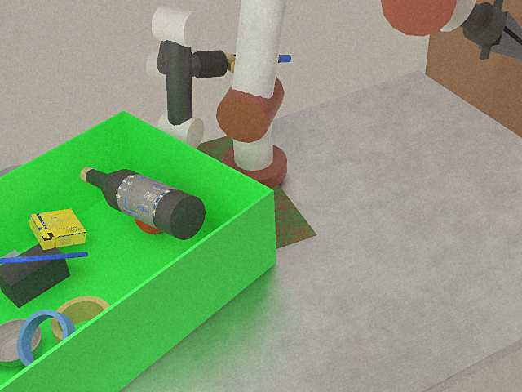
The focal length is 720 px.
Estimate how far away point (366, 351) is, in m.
1.16
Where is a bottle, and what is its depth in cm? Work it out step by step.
Pixel: (149, 201)
Edge pixels: (133, 217), (150, 179)
Apparent size = √((150 - 133)² + (217 - 179)²) = 42 px
Physical size ≈ 7.1 cm
Distance = focal length × physical size / apparent size = 720 × 7.1 / 42 = 121.7 cm
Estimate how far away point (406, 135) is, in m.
1.62
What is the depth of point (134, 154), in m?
1.48
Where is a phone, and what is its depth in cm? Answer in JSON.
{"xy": [42, 257], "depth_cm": 113.5}
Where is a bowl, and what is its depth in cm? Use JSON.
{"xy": [10, 342], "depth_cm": 118.8}
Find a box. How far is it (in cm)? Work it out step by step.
Pixel: (57, 229)
Edge pixels: (34, 232), (81, 225)
Apparent size = √((81 - 34)² + (232 - 225)²) = 48 px
Physical size ≈ 8.4 cm
Distance = focal length × physical size / apparent size = 720 × 8.4 / 48 = 126.0 cm
